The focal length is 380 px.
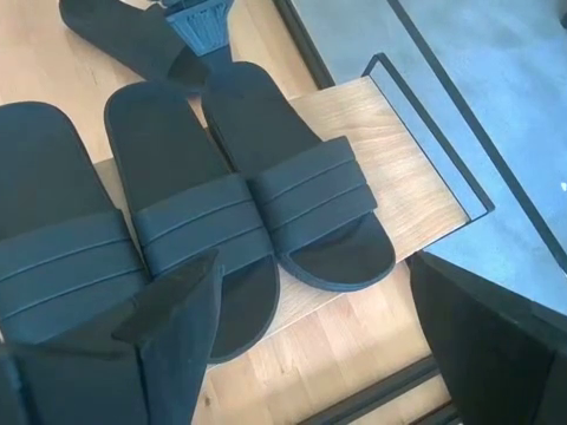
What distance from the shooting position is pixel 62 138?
295 mm

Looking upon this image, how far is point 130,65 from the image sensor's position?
0.53m

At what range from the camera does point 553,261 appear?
5.765 feet

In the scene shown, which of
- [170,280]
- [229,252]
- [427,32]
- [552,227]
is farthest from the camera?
[427,32]

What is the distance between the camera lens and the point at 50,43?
1.737 feet

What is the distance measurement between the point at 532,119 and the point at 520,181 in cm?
45.5

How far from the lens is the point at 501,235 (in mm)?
1744

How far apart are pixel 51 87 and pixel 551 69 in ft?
9.05

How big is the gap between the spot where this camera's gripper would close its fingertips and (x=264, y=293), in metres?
0.17

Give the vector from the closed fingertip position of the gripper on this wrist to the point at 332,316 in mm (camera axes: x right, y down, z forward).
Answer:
(49, 110, 361)

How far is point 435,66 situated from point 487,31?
574 mm

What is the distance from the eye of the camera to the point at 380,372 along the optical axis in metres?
0.46

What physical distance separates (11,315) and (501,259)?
186.4 centimetres

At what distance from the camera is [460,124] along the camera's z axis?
1.95 meters

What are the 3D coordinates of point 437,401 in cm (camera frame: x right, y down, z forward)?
(17.8, 21.8, 44.0)

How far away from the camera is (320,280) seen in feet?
0.98

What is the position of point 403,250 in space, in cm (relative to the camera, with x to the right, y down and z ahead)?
(11.4, 3.6, 36.5)

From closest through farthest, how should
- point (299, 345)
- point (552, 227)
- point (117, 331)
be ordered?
point (117, 331), point (299, 345), point (552, 227)

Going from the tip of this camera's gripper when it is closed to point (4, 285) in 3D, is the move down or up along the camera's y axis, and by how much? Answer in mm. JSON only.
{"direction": "down", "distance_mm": 22}

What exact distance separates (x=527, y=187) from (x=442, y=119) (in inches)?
21.18

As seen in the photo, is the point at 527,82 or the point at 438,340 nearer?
the point at 438,340

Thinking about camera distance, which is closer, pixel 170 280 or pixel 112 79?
pixel 170 280

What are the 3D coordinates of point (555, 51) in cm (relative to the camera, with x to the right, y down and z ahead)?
(172.6, -102.2, 240.3)

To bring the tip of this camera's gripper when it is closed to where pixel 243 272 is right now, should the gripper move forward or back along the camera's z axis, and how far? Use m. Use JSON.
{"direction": "forward", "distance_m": 0.167}

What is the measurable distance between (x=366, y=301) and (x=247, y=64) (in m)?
0.32

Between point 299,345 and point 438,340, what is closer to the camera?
point 438,340

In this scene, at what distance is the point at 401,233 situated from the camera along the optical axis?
0.37 meters
